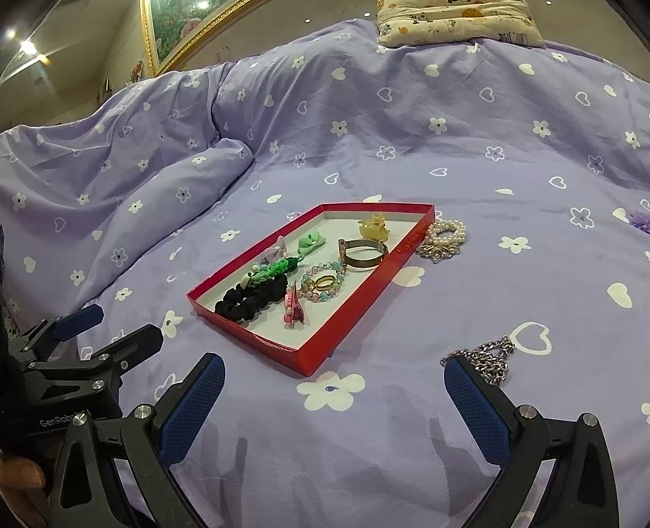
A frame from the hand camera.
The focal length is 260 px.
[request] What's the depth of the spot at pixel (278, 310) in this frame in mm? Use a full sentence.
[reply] Along the camera's viewing axis, the spot at pixel (278, 310) is 270 mm out.
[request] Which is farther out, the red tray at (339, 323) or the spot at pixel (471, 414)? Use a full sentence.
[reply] Between the red tray at (339, 323) and the spot at pixel (471, 414), the one lying at greater depth is the red tray at (339, 323).
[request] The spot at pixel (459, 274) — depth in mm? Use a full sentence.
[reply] The distance from the camera to the spot at pixel (459, 274) is 241 mm.
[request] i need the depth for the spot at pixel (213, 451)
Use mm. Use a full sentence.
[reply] Measured from the camera, the spot at pixel (213, 451) is 127 mm away.
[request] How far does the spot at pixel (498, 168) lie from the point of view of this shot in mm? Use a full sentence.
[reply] The camera sees the spot at pixel (498, 168) at a depth of 408 mm.
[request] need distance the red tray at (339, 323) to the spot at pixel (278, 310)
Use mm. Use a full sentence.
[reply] distance from the red tray at (339, 323) to the spot at pixel (278, 310) is roughly 93 mm
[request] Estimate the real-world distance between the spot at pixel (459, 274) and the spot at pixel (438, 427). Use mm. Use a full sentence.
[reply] The distance separating the spot at pixel (459, 274) and the spot at pixel (438, 427) is roughly 166 mm.
